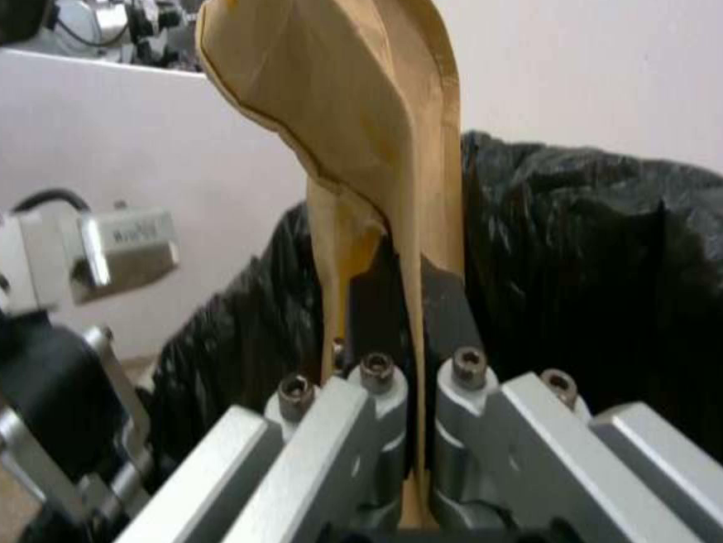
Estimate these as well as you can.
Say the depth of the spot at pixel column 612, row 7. 22.4 in
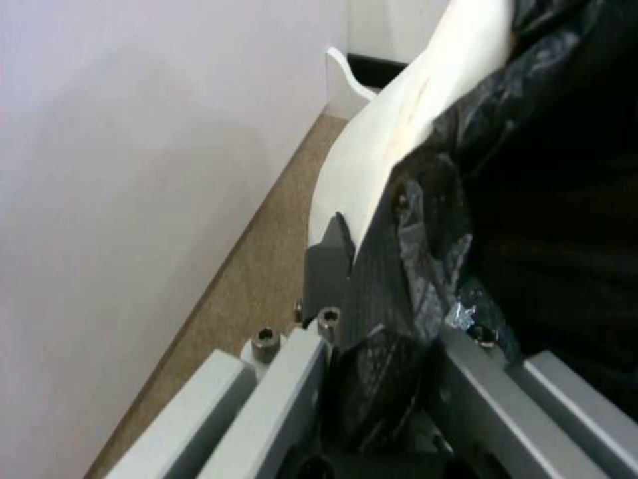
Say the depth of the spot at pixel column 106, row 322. 12.9 in
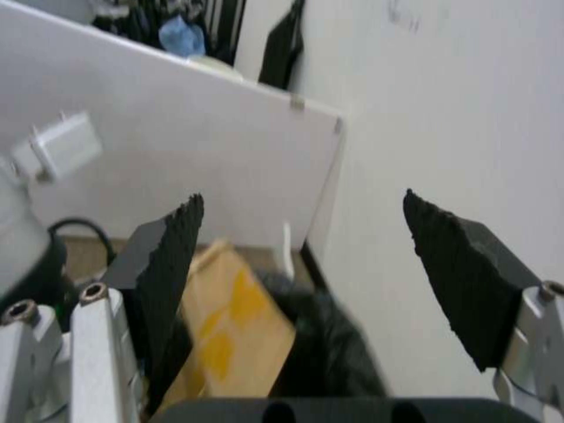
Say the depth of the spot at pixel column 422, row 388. 25.2 in
